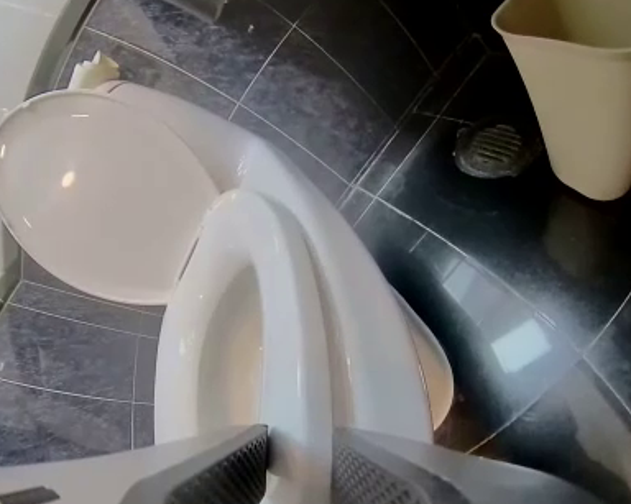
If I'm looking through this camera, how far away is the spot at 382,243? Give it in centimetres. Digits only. 62.8
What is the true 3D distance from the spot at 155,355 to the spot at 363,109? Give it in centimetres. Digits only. 92.6
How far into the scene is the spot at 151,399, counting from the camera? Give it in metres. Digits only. 0.485
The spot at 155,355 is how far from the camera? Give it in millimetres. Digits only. 604
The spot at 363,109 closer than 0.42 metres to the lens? Nope.
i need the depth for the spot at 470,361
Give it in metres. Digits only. 0.377
